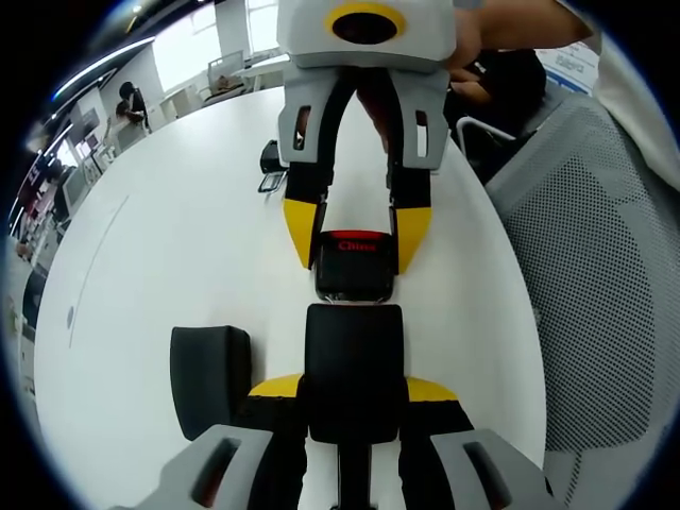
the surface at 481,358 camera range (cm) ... 12.9
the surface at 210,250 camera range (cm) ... 17.3
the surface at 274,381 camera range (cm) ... 9.3
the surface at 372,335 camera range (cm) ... 10.5
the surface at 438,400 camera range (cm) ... 7.8
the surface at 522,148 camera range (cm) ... 16.4
